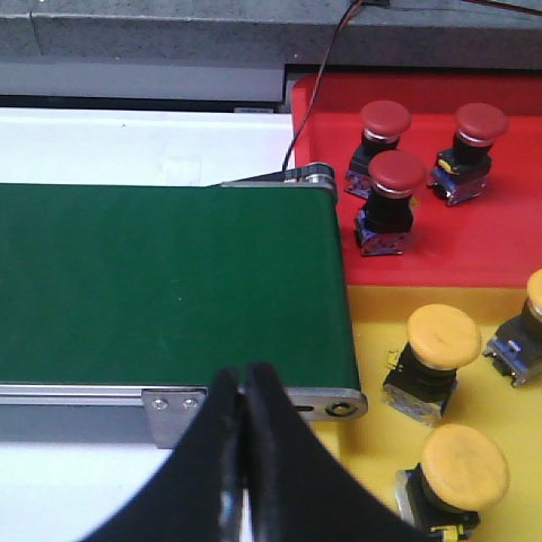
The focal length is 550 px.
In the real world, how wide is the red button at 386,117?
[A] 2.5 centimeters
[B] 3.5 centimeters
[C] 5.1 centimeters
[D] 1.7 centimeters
B
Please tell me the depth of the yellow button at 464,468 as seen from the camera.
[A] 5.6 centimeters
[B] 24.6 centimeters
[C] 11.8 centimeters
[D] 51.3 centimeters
B
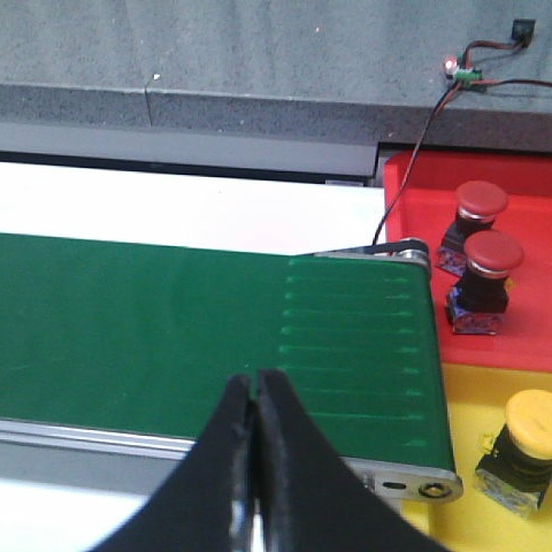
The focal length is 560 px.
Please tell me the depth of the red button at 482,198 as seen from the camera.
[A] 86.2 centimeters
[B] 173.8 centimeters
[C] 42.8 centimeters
C
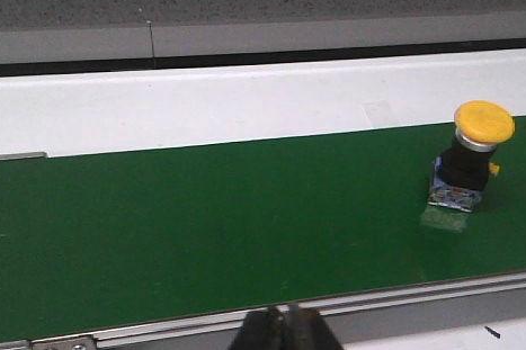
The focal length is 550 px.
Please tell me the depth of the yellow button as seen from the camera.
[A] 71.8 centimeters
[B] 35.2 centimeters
B
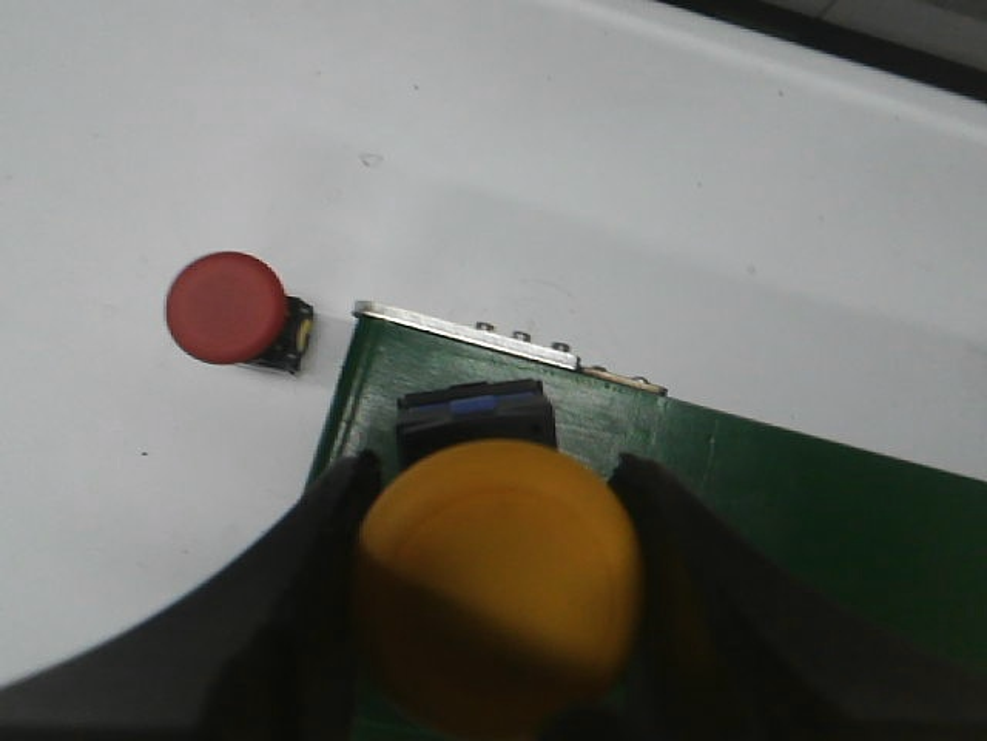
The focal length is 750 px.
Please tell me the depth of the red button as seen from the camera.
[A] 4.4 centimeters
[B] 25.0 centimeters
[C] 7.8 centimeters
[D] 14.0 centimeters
B
